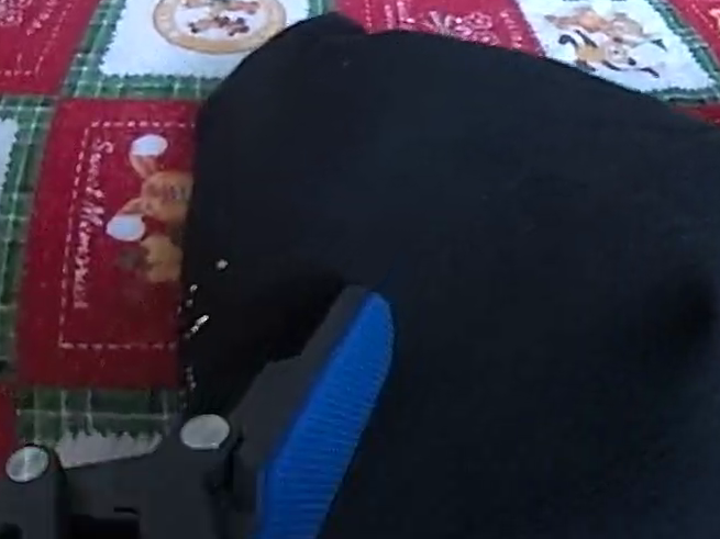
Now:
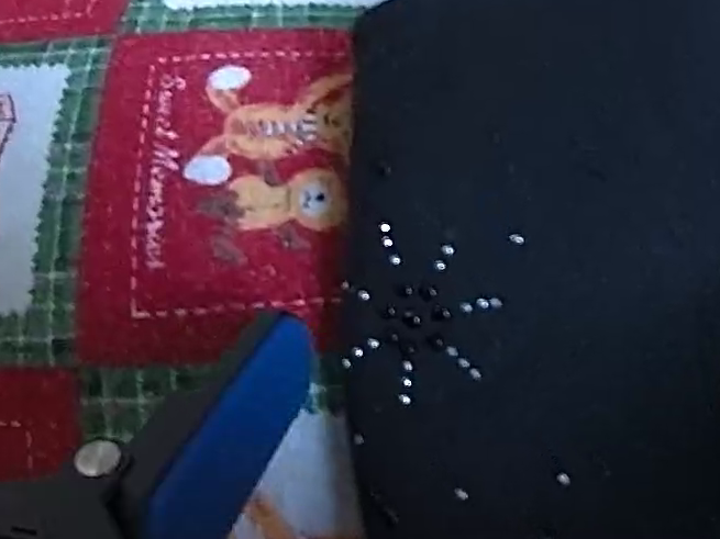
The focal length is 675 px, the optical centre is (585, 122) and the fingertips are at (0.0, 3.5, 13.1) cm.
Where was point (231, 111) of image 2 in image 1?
[148, 176]
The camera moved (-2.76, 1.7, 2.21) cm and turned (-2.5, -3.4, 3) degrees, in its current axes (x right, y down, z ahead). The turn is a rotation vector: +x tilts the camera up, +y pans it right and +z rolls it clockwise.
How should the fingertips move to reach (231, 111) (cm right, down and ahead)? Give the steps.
In image 1: (148, 176)
Lens distortion: too large to triangulate
Depth ≈ 14.8 cm
Right of the camera ≈ -8.6 cm
Down from the camera ≈ -0.3 cm
From the fingertips = (right, down, depth) - fingertips = (-8.6, -0.3, 14.8) - (0.0, 3.5, 13.1) = (-8.6, -3.8, 1.7) cm
Is that point where the fingertips would close? no
